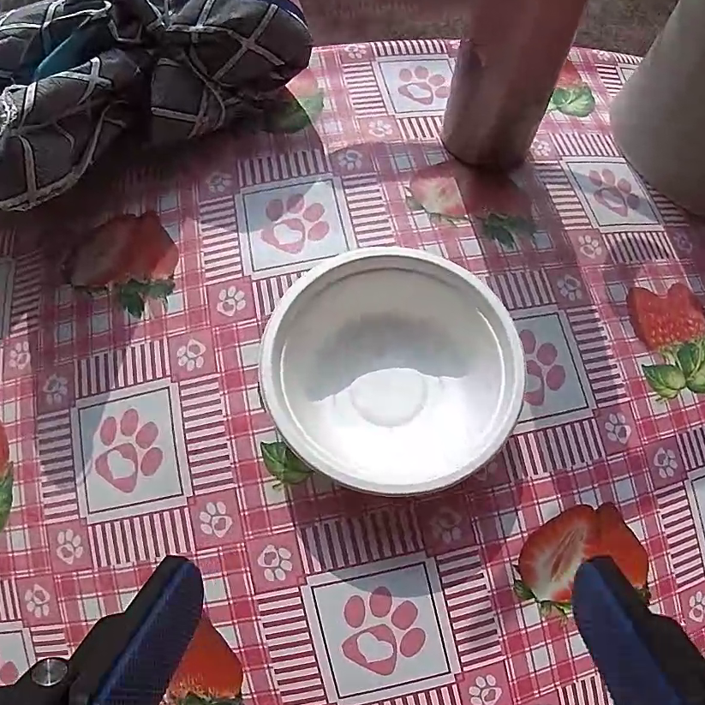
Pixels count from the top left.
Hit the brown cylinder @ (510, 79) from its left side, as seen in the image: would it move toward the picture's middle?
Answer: No.
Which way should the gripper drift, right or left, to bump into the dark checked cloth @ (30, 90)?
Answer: Left.
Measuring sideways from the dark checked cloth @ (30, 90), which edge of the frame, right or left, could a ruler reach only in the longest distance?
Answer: Right.
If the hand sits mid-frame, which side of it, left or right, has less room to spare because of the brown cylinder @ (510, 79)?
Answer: Right.
